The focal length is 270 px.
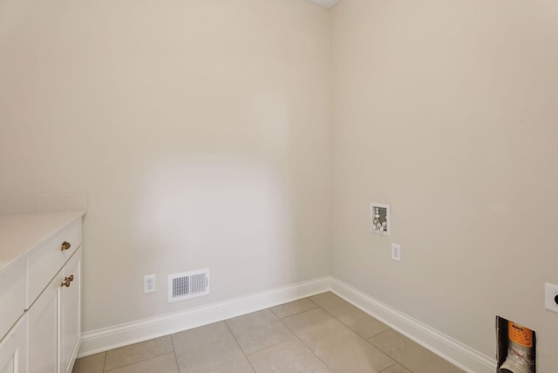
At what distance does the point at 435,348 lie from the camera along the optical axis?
64.6 inches

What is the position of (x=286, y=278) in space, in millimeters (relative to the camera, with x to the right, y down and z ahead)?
(64, 786, 2309)

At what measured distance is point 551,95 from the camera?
118 centimetres

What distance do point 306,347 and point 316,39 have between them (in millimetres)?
2451

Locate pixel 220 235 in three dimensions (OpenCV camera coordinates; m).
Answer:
(-0.44, 0.37, 2.02)

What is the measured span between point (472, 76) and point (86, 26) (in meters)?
2.24

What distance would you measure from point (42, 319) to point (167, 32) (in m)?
1.75

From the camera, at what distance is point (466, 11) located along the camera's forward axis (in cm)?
146

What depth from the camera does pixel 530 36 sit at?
1238 millimetres

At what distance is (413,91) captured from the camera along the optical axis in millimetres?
1757

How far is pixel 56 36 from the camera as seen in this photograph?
5.12 ft

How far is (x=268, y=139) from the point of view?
2189 mm

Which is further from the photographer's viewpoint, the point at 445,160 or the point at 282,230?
the point at 282,230

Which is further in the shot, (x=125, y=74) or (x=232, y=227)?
(x=232, y=227)

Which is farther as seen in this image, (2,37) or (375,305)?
(375,305)

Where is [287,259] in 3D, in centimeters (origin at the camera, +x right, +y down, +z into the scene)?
(7, 63, 231)

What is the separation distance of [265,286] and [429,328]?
1.18 m

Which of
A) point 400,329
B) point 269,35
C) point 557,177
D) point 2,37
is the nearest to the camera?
point 557,177

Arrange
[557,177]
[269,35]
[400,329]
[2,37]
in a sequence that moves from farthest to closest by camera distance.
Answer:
1. [269,35]
2. [400,329]
3. [2,37]
4. [557,177]

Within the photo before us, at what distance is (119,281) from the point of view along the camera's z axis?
171 centimetres

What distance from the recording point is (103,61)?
1.66 meters

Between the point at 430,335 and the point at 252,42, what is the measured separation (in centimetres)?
240

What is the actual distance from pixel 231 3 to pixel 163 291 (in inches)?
84.5
